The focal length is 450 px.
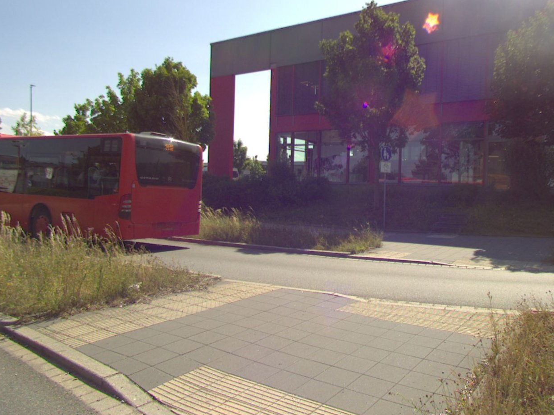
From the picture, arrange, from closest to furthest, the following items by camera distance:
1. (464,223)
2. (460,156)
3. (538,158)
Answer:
(464,223) < (538,158) < (460,156)

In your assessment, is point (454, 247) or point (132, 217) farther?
point (454, 247)

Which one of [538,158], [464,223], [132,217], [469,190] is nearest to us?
[132,217]

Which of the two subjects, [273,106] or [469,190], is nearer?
[469,190]

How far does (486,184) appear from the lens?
74.0 ft

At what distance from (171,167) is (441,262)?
262 inches

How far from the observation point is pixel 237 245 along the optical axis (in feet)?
42.2

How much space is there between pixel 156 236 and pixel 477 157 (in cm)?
1844

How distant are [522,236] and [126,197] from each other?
1212 cm

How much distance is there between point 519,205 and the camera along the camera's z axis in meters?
18.7

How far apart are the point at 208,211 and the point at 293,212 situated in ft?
31.8

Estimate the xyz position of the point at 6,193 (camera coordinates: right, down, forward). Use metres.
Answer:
(-7.53, -0.40, 13.47)

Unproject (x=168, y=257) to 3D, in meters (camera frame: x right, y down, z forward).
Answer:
(-2.49, 1.11, 10.77)

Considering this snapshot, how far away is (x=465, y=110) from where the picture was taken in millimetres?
23100

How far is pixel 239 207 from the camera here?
901 inches

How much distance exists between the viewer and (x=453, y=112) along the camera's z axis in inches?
925

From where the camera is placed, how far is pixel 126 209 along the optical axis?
10.6 m

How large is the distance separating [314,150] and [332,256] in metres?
19.7

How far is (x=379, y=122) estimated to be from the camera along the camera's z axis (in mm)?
17653

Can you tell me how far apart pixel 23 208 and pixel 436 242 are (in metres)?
11.8

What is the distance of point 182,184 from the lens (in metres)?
11.1

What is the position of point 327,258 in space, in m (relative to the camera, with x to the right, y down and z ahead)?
(1.26, 1.23, 10.98)
